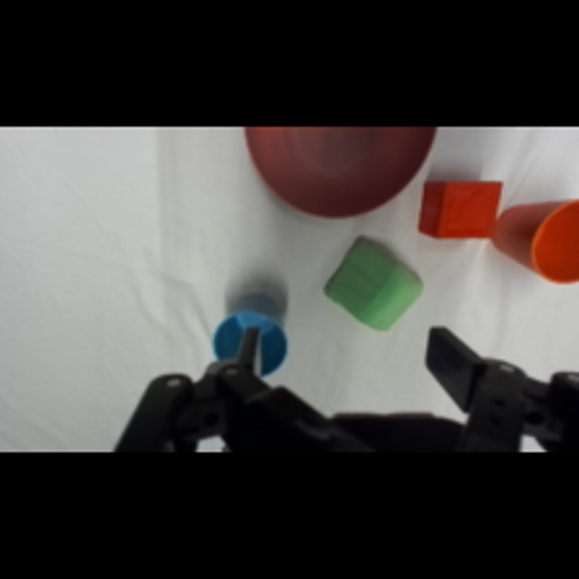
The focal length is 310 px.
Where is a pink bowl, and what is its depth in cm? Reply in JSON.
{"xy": [339, 166], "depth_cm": 35.2}
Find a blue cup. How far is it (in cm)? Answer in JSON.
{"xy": [275, 345], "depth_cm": 37.2}
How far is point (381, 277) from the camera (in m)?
0.355
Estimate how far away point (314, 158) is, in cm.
35.0
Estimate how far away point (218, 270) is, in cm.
39.8
